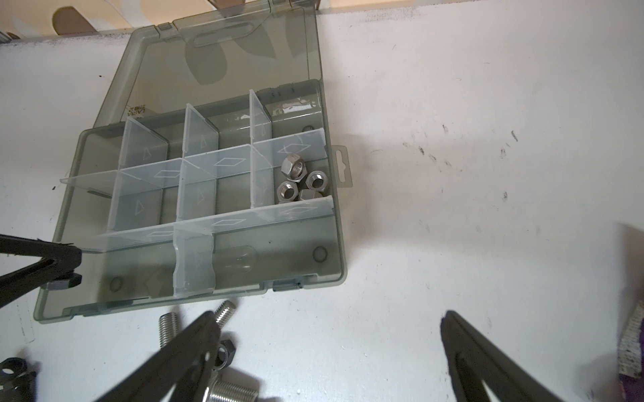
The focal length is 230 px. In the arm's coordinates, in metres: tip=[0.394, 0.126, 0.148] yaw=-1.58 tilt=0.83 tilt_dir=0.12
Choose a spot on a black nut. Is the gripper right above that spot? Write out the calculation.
Black nut: at (226, 349)
Spot straight below the gripper: (344, 306)
Offset right in the image ≈ -0.114 m
Offset up in the image ≈ -0.037 m
Image right, in the arm's axes = (cos(yaw), sin(yaw)) = (cos(-1.58), sin(-1.58)) = (-0.009, -1.000)
Image up, in the arm's axes = (-sin(yaw), cos(yaw)) = (1.000, -0.009)
Move = offset right × image right + offset up × image up = -0.114 × (-0.009, -1.000) + (-0.037) × (1.000, -0.009) = (-0.036, 0.114) m
New position = tip + move = (0.394, 0.126) + (-0.036, 0.114) = (0.358, 0.240) m
Distance to move = √((-0.036)² + 0.114²) = 0.120 m
Lined up (within 0.02 m)? 0.120 ≥ 0.02, so no
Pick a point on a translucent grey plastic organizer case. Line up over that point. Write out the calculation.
Translucent grey plastic organizer case: at (179, 226)
Spot straight below the gripper: (344, 306)
Offset right in the image ≈ -0.148 m
Offset up in the image ≈ 0.064 m
Image right, in the arm's axes = (cos(yaw), sin(yaw)) = (cos(-1.58), sin(-1.58)) = (-0.009, -1.000)
Image up, in the arm's axes = (-sin(yaw), cos(yaw)) = (1.000, -0.009)
Move = offset right × image right + offset up × image up = -0.148 × (-0.009, -1.000) + 0.064 × (1.000, -0.009) = (0.065, 0.147) m
New position = tip + move = (0.394, 0.126) + (0.065, 0.147) = (0.459, 0.273) m
Distance to move = √(0.065² + 0.147²) = 0.161 m
Lined up before moving (within 0.02 m)? 0.161 ≥ 0.02, so no
